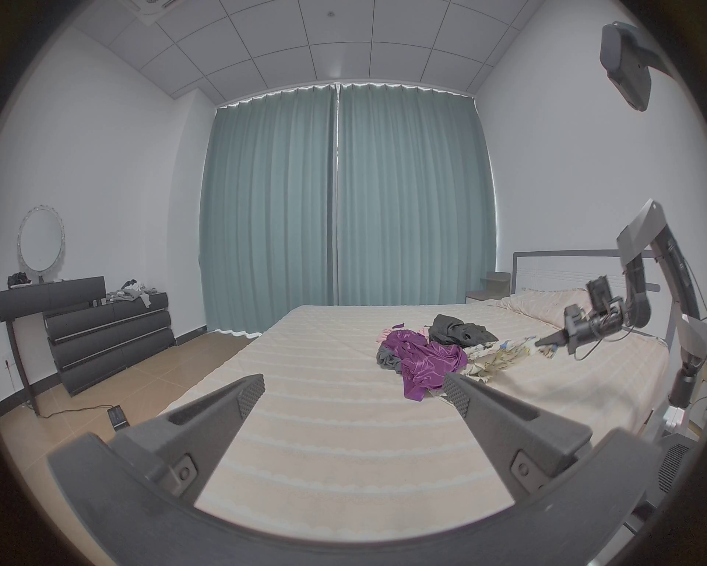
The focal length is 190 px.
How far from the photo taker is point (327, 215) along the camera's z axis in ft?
5.74

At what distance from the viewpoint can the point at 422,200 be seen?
1719mm

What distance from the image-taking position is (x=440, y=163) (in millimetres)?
1669

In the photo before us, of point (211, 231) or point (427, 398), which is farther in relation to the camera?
point (211, 231)

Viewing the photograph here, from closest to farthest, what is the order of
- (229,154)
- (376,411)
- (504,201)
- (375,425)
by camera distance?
1. (375,425)
2. (376,411)
3. (504,201)
4. (229,154)

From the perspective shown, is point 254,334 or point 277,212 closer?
point 277,212

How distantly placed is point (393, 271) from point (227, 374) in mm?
1568

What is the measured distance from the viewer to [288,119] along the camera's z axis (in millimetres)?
1642

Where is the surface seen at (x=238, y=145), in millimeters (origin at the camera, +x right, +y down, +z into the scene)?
(-1292, -1566, 1675)

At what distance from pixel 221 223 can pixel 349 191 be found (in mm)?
1417

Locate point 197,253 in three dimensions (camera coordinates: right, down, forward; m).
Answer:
(-1.735, -0.333, 1.756)

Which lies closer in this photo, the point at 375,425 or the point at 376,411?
the point at 375,425

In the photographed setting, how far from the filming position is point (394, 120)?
5.356 ft

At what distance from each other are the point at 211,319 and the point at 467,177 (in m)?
3.29

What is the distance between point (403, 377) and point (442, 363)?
0.392 feet

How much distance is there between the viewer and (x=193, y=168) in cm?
154.5

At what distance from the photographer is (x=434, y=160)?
1669mm

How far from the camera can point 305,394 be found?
45.5cm

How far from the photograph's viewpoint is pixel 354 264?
1.79 meters

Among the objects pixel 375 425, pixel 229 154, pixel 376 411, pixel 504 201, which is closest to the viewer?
pixel 375 425

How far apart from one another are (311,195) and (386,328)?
1.45m

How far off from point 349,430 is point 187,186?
2.52 m

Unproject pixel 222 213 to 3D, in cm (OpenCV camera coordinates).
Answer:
(-141.6, -76.2, 175.7)
